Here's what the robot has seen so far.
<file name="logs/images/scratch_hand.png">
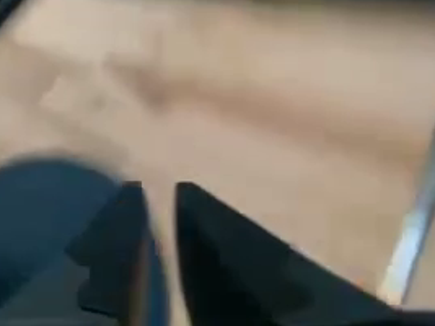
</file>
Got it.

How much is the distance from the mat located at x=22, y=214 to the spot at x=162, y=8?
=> 0.267 m
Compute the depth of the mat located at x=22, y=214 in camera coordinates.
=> 0.450 m
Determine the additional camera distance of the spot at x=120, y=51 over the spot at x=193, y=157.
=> 0.143 m
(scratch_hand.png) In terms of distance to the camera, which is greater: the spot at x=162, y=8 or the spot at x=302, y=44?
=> the spot at x=162, y=8
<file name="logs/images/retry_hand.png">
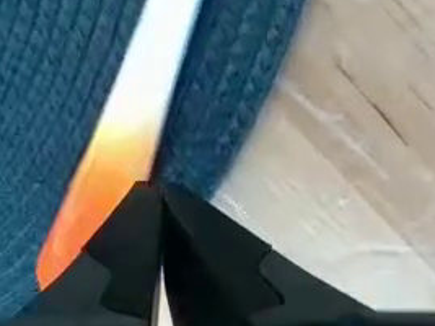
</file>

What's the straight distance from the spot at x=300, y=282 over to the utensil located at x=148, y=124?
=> 0.053 m
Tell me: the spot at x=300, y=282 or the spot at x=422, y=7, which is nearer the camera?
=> the spot at x=300, y=282
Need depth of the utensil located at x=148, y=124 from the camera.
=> 0.112 m
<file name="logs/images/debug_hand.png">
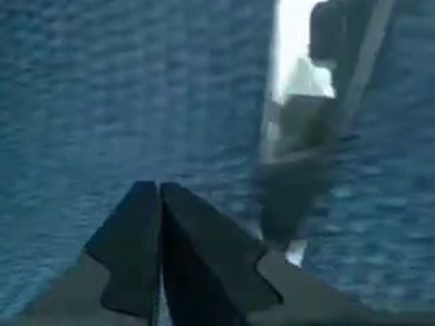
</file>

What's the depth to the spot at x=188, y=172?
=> 0.121 m
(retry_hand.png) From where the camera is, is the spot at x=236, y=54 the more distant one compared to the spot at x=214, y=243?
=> yes
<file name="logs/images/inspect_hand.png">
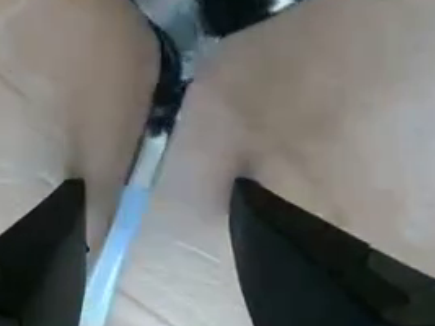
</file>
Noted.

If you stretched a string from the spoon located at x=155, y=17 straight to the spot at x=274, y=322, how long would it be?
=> 0.052 m
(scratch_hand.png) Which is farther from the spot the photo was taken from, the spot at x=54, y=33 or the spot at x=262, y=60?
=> the spot at x=54, y=33
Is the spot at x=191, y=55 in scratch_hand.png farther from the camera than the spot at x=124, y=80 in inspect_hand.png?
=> yes
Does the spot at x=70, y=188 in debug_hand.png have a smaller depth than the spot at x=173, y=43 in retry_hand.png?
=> no
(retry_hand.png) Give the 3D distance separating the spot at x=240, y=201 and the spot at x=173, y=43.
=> 0.037 m
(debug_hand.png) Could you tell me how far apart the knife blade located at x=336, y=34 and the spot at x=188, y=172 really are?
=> 0.042 m
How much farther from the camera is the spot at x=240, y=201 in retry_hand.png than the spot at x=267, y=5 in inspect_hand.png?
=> 0.033 m
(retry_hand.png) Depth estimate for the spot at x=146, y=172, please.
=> 0.114 m
